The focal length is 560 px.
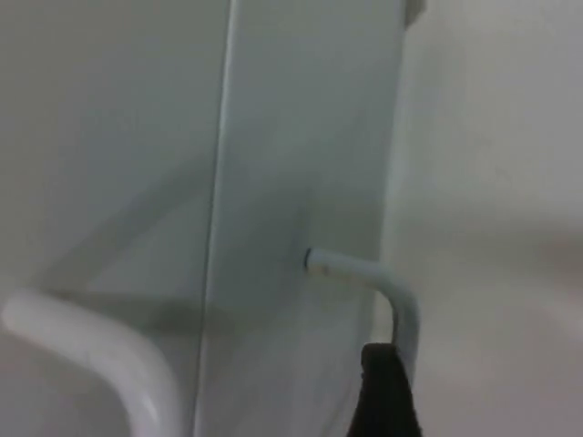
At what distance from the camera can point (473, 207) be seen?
0.558ft

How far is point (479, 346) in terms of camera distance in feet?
0.560

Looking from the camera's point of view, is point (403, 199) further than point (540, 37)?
Yes

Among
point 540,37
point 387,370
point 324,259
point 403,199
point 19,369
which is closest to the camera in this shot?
point 19,369

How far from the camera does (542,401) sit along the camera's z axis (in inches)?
6.35

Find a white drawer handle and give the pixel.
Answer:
[364,271]

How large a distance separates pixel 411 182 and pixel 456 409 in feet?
0.238

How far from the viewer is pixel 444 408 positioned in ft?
0.583

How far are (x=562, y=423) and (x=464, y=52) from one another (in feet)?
0.366

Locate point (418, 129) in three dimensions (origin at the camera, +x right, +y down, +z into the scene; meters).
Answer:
(0.039, -0.032, 0.179)

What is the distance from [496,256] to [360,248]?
0.041 metres

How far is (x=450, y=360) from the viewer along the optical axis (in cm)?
17.6

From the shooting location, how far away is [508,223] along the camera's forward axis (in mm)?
165

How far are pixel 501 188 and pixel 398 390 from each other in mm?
92

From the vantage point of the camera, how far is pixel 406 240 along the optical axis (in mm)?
182

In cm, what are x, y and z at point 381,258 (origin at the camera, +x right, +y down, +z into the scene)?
(2.8, 1.0, 18.4)

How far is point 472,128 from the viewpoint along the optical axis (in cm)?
16.9

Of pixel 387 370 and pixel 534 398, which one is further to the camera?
pixel 534 398
